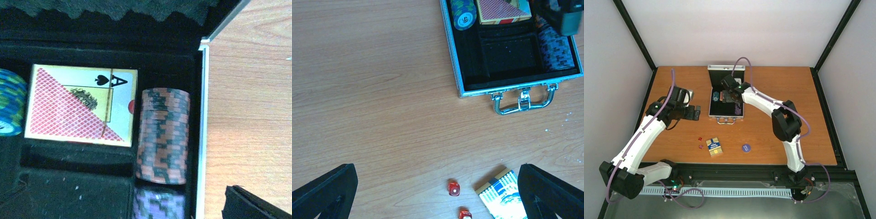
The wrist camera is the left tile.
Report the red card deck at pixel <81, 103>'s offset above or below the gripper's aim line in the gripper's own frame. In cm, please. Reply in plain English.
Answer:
Move 1.4 cm up.
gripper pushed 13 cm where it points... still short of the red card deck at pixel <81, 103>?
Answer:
no
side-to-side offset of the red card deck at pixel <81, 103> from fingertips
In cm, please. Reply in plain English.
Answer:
From here, 3.9 cm left.
